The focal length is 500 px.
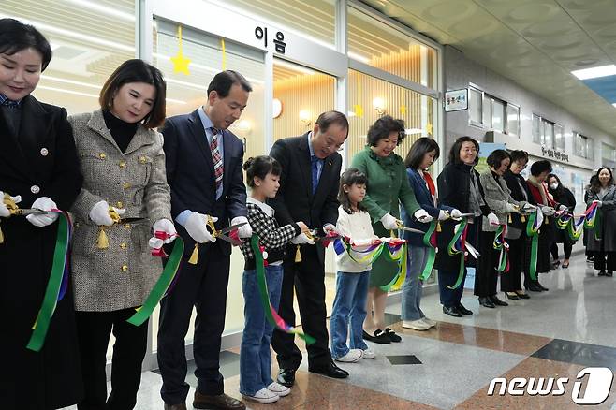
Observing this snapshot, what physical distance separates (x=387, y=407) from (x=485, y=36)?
5.14m

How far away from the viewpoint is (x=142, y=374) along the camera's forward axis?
300cm

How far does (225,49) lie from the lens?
12.5 ft

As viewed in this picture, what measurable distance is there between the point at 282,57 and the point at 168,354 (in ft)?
9.48

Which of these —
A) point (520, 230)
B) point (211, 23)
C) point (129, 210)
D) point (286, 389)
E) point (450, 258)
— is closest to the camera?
point (129, 210)

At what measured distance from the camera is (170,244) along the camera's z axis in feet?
6.73

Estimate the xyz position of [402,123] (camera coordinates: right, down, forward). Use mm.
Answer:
(649, -565, 3432)

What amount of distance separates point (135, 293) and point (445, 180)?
3.38 metres

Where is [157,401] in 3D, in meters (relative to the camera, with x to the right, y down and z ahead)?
(-0.78, 1.02, 2.58)

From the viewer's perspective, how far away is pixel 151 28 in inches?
127

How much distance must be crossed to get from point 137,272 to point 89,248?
7.3 inches

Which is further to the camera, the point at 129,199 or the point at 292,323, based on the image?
the point at 292,323

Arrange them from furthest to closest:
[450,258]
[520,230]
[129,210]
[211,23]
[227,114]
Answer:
[520,230] → [450,258] → [211,23] → [227,114] → [129,210]

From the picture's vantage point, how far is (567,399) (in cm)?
257

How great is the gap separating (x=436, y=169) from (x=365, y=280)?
366 centimetres

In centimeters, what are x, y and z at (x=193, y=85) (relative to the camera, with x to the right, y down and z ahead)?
(-83, -86, 358)

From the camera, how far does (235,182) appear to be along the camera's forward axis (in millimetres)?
2377

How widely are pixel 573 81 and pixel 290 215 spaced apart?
765 centimetres

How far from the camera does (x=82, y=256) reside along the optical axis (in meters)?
1.68

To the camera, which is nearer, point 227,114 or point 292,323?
point 227,114

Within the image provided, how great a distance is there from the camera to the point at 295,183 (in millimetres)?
2754

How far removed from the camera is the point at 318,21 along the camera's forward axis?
15.8 feet

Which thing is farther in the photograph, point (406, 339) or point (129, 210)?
point (406, 339)
